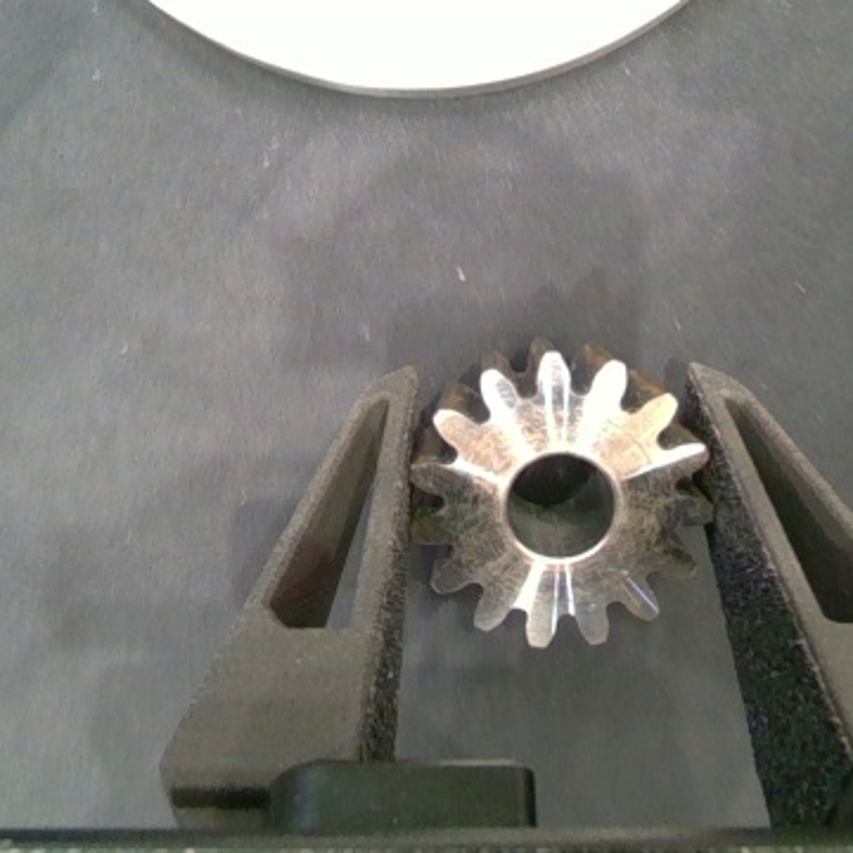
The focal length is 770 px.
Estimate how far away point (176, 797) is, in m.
0.063
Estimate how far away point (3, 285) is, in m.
0.130
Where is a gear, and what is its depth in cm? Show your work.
Pixel: (600, 508)
Opposite edges: (432, 494), (695, 494)
Apparent size = 695 - 432 = 263 px
Physical size: about 3.6 cm
Depth = focal length * physical size / apparent size = 770 * 3.6 / 263 = 10.5 cm
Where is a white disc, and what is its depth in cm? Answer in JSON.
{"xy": [363, 46], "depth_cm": 11.5}
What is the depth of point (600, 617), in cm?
10.8
